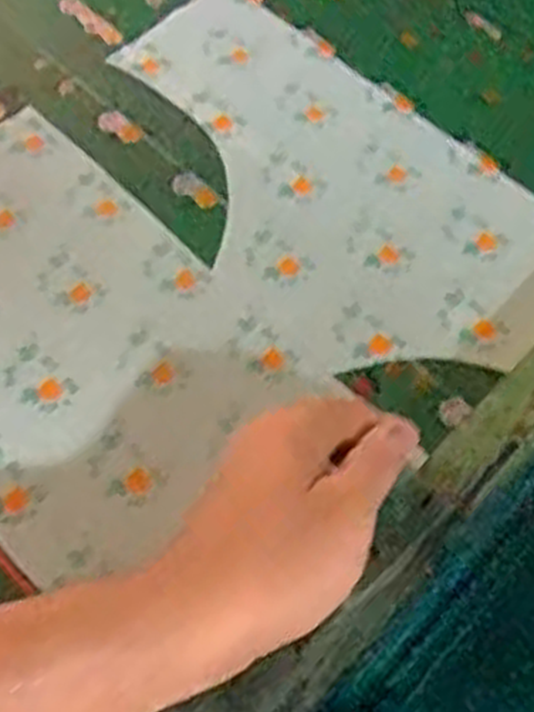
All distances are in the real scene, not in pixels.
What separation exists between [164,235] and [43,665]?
31.7 cm

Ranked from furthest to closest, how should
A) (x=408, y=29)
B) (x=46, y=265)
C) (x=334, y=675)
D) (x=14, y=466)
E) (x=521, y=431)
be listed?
1. (x=408, y=29)
2. (x=46, y=265)
3. (x=14, y=466)
4. (x=521, y=431)
5. (x=334, y=675)

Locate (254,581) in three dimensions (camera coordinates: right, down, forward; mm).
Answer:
(-4, 87, 392)

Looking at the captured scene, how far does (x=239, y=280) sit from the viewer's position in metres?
0.60

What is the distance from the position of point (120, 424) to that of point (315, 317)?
128 millimetres

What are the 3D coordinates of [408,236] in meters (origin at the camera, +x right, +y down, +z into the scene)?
(0.090, -0.076, 0.609)

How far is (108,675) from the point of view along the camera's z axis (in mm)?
370

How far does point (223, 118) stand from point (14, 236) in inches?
6.40

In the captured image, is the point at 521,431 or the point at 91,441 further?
the point at 91,441

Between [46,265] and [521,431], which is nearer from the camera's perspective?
[521,431]

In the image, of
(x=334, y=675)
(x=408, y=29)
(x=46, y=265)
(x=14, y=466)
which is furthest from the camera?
(x=408, y=29)

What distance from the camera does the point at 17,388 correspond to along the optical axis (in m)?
0.57

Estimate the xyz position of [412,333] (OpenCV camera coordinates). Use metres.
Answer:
(0.087, -0.014, 0.576)

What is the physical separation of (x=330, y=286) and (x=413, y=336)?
6.1 cm

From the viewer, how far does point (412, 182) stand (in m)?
0.63

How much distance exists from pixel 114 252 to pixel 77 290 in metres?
0.04

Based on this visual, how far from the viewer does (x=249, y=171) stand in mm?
645

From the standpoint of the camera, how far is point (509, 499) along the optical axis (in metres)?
0.50

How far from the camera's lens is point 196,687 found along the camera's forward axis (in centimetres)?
39.7

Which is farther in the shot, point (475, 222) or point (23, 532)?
point (475, 222)

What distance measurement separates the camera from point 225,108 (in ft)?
2.21

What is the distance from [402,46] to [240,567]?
1.451ft

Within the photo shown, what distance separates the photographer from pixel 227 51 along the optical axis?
69.1 cm
